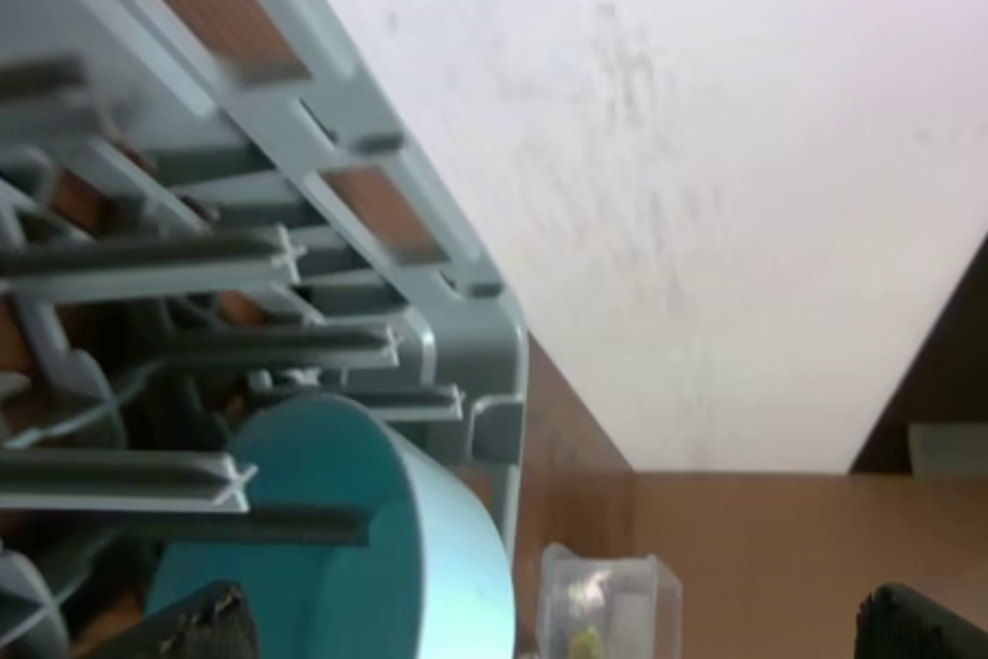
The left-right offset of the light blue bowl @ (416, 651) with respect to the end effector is 28 mm to the left.
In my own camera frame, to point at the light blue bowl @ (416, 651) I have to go down.
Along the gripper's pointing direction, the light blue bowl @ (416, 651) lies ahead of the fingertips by 39 mm.
